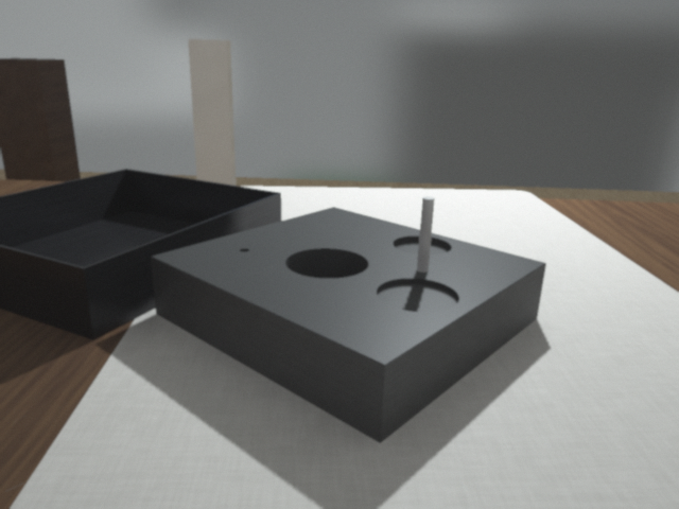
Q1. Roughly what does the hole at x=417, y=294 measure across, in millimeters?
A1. approx. 39 millimetres

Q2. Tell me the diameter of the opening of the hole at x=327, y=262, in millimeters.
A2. approx. 45 millimetres

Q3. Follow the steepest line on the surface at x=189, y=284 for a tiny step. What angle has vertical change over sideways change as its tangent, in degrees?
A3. approx. 90°

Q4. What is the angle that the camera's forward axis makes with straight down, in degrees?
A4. approx. 70°

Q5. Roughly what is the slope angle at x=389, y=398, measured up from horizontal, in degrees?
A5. approx. 90°

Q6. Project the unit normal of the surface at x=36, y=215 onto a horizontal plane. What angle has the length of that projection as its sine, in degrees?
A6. approx. 90°

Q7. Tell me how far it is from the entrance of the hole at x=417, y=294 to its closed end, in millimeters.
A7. approx. 3 millimetres

